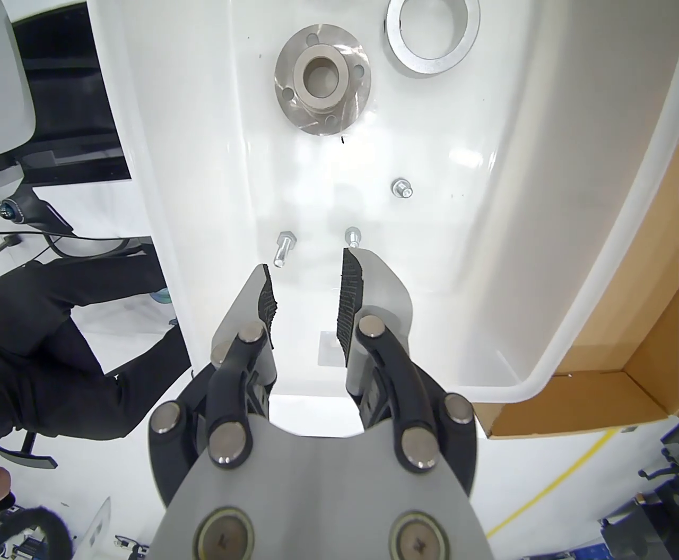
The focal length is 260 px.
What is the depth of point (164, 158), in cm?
10.6
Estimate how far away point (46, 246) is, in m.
1.004
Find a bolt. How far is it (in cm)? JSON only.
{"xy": [281, 247], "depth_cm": 20.4}
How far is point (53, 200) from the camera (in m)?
0.550
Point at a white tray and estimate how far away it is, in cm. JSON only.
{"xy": [556, 346], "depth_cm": 12.3}
